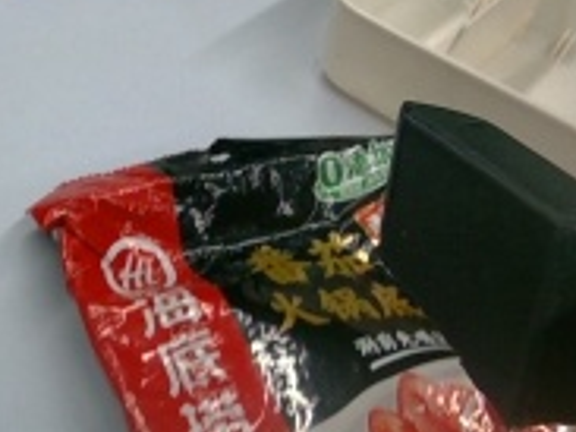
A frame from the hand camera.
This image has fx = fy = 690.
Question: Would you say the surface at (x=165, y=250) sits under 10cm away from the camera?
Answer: No

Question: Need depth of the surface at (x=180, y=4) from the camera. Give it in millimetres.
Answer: 381

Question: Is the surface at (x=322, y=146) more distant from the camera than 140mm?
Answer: Yes

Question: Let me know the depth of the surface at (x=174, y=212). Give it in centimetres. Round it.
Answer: 24

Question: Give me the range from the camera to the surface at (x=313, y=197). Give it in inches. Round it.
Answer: 10

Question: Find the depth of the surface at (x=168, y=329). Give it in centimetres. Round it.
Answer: 21

